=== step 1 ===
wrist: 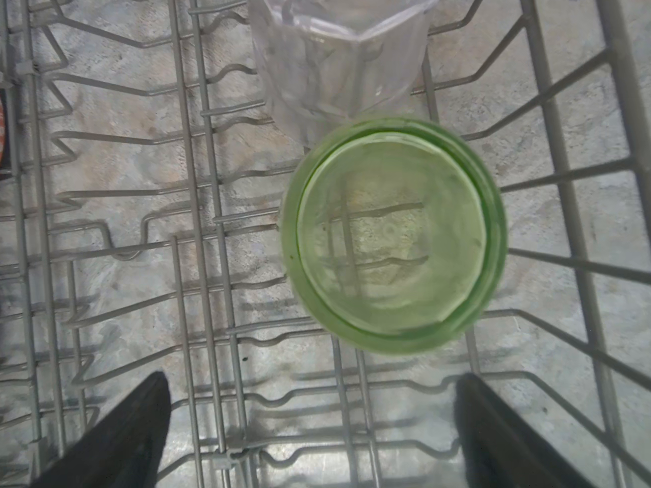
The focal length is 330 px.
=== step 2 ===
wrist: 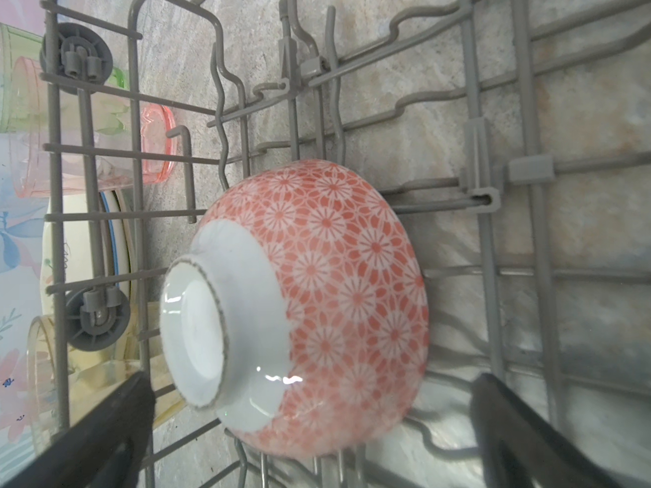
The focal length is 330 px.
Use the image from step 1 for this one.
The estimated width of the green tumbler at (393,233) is 6.2 centimeters.
